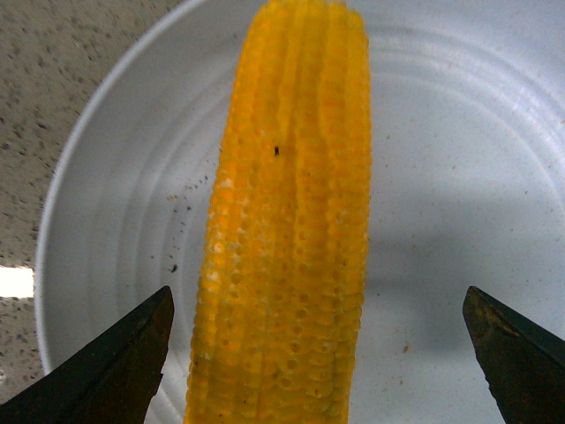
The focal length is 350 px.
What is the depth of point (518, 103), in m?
0.124
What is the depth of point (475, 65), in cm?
12.2
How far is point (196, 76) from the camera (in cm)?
11.1
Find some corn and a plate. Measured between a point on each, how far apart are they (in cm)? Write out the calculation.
Corn: at (281, 284), depth ~ 8.4 cm
Plate: at (468, 209), depth ~ 13.0 cm
Difference in the image plane ~ 7.2 cm
Depth difference = 13.0 - 8.4 = 4.6 cm
Distance = sqrt(difference in the image plane**2 + depth difference**2) = sqrt(7.2**2 + 4.6**2) = 8.5 cm
